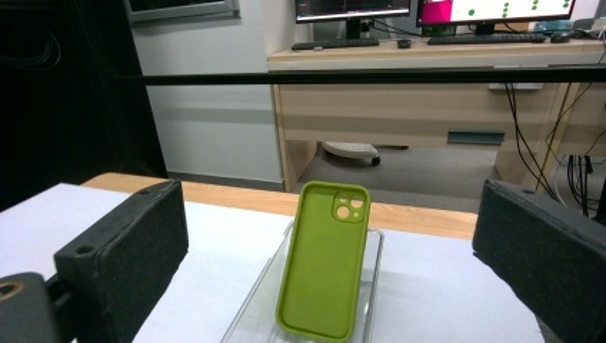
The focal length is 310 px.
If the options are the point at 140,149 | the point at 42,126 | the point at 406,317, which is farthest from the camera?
the point at 140,149

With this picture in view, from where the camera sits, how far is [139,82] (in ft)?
4.460

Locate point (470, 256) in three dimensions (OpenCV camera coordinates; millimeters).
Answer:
(203, 103, 371)

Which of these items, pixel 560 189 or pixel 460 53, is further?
pixel 560 189

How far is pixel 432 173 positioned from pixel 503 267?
6.357ft

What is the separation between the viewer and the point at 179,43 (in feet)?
5.027

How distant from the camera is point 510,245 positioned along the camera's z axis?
0.260ft

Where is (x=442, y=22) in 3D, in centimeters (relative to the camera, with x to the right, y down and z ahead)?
(67.6, -72.1, 149.0)

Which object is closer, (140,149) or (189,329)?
(189,329)

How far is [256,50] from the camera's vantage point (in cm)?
142.4

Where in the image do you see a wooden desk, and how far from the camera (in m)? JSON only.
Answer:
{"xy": [442, 92], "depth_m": 1.283}

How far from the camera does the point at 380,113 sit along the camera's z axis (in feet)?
4.629

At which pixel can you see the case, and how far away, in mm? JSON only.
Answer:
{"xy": [323, 260], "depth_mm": 313}

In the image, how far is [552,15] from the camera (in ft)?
4.215

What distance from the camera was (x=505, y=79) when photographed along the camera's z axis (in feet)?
3.003

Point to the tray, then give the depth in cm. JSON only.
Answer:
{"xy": [259, 303], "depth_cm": 26.7}

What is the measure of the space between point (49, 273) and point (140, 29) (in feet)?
5.027

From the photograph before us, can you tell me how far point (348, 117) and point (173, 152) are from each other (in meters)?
1.085

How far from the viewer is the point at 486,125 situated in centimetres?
128.7

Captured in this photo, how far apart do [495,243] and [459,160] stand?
7.053 feet
